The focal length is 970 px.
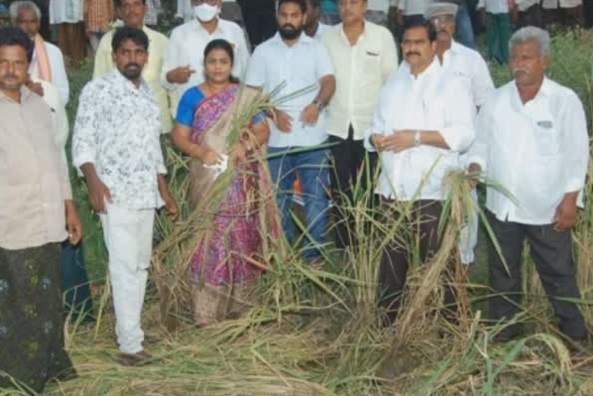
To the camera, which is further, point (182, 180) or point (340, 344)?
point (182, 180)

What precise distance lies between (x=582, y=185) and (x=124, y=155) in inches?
76.7

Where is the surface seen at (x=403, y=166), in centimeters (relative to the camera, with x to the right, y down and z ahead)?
(48, -14, 436)

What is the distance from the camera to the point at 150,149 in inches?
166

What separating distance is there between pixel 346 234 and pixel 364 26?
4.67 feet

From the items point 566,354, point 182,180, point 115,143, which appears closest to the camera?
point 566,354

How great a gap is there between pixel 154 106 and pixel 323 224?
1.29 meters

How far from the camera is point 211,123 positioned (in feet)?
15.0

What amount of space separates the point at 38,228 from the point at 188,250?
935 millimetres

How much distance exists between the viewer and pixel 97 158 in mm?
4161

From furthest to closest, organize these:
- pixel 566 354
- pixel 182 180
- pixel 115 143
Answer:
pixel 182 180 > pixel 115 143 > pixel 566 354

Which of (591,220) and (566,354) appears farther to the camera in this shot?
(591,220)

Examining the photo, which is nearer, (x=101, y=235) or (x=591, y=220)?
(x=591, y=220)

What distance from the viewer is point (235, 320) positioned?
4.45 metres

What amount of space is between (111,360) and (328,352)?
0.95 metres

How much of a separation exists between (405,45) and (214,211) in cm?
116

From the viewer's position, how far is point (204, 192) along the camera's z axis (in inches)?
180

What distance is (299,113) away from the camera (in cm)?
522

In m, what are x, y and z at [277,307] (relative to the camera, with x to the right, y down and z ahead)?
(-0.09, 0.48, 4.29)

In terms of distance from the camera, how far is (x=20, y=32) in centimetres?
373

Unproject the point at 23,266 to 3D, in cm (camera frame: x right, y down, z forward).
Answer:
(-105, 26, 374)

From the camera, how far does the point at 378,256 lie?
4160 millimetres

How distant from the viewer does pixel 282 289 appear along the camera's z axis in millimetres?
4386
